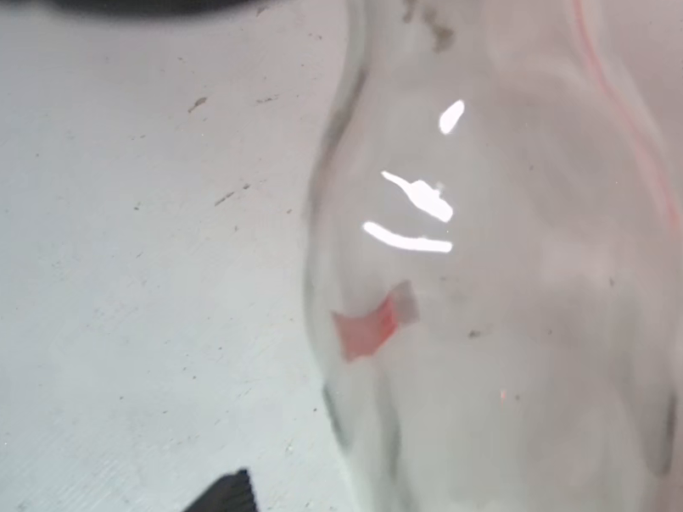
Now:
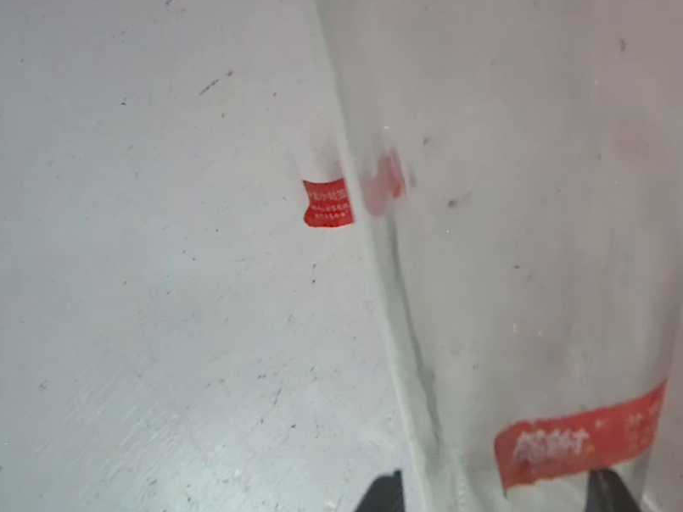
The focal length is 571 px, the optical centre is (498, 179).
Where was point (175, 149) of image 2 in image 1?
[185, 260]
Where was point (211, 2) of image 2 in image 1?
[234, 114]
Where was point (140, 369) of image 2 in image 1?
[128, 494]
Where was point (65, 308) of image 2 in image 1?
[55, 421]
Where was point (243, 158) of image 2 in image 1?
[253, 274]
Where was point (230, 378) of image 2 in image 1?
hidden
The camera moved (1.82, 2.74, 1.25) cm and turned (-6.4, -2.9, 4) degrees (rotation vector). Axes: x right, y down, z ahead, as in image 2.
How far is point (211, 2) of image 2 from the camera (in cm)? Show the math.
In image 1: (234, 114)
Lens distortion: small, but non-square pixels can throw off triangulation
Depth by eye ≈ 28.8 cm
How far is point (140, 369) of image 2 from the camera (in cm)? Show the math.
In image 1: (128, 494)
Lens distortion: small, but non-square pixels can throw off triangulation
Depth by eye ≈ 22.9 cm
